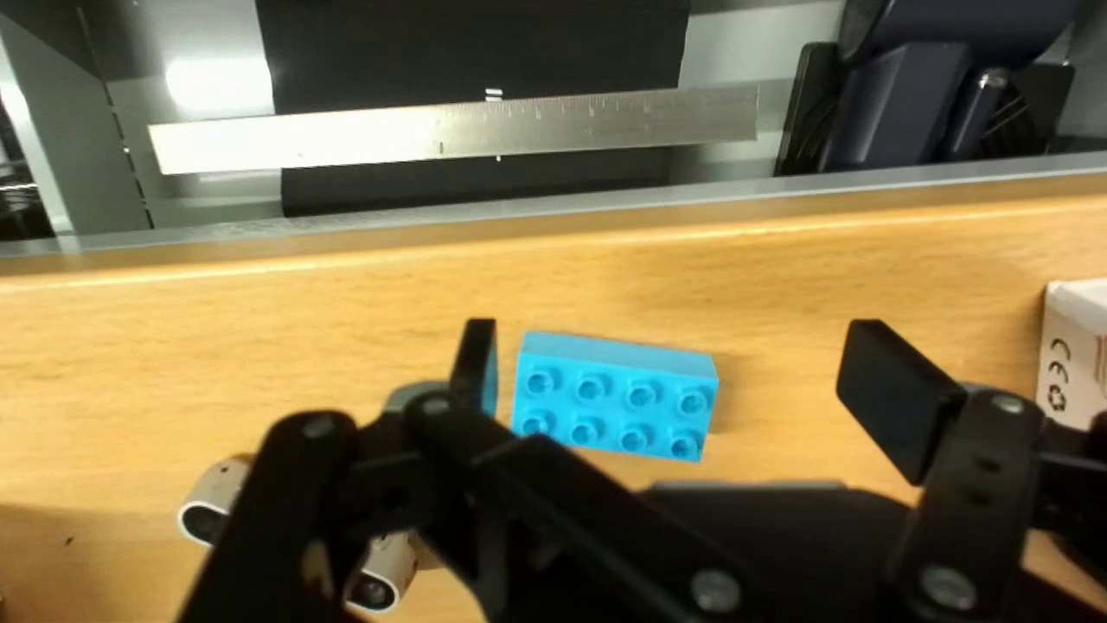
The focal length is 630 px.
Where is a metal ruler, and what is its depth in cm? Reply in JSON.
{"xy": [458, 130], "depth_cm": 30.7}
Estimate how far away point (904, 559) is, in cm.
7.2
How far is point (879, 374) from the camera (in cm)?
14.4
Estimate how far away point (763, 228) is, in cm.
20.1
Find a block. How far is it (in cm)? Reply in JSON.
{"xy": [614, 399], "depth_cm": 20.7}
